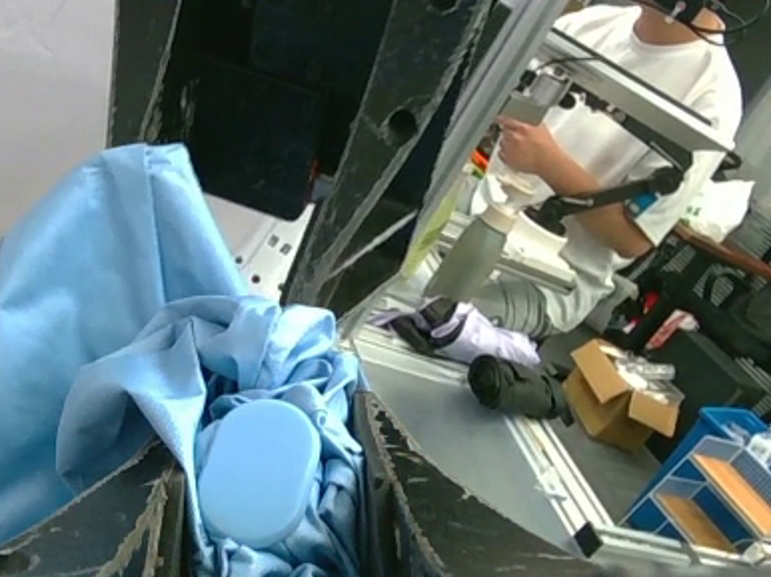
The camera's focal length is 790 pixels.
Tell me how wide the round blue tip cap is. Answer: 1.5 centimetres.
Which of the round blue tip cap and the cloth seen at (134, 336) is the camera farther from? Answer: The cloth.
